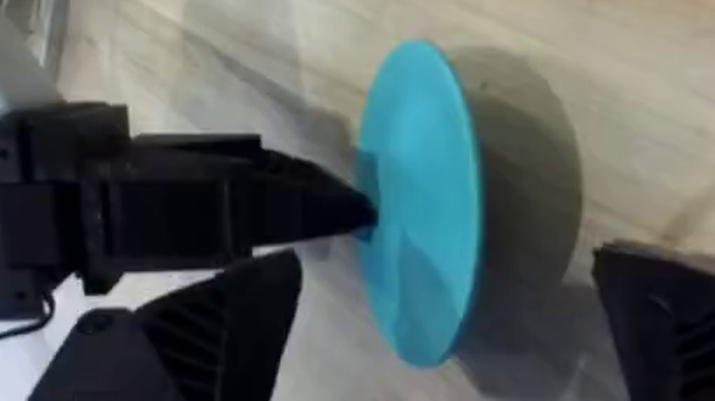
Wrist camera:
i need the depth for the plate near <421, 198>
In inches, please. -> 8.8 in
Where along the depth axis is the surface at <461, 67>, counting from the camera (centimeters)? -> 24.7 cm
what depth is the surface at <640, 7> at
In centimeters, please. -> 19.6 cm
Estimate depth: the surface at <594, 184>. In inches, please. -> 8.2 in
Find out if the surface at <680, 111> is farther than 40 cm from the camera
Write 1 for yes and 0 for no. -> 0
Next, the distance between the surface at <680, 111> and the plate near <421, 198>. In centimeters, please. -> 8.9 cm
